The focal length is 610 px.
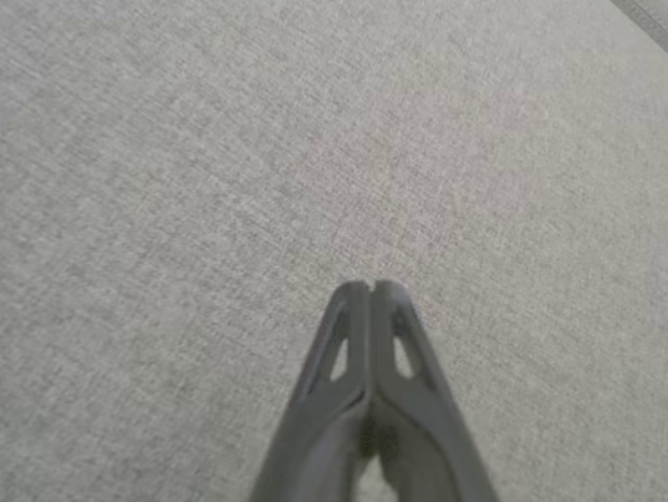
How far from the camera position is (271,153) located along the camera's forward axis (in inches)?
6.38

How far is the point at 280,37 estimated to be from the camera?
0.183 meters

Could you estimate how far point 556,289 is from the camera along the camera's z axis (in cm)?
19.1

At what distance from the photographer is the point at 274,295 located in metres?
0.145

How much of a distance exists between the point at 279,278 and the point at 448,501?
9.0 centimetres

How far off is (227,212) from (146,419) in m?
0.051

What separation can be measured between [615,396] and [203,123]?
0.477ft

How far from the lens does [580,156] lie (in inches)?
9.15

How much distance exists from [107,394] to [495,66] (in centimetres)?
18.4

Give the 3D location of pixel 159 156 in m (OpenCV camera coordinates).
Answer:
(-0.041, -0.023, 0.147)

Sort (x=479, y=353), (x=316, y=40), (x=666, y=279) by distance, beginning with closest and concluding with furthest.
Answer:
1. (x=479, y=353)
2. (x=316, y=40)
3. (x=666, y=279)

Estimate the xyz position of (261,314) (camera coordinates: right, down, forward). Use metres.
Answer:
(-0.016, 0.014, 0.142)

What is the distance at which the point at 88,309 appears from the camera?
127 mm

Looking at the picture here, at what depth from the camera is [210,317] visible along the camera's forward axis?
0.449 feet

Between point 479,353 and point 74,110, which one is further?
point 479,353

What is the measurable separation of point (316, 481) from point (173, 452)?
6.5 centimetres

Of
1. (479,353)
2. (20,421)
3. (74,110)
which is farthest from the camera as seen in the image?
(479,353)

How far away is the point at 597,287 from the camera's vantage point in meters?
0.201

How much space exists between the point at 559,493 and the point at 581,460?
0.014 m

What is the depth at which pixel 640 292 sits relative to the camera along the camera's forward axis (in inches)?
8.30

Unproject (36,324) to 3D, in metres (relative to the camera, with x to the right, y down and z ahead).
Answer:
(-0.057, 0.014, 0.122)

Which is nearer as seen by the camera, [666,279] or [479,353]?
[479,353]

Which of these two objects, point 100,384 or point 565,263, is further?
point 565,263
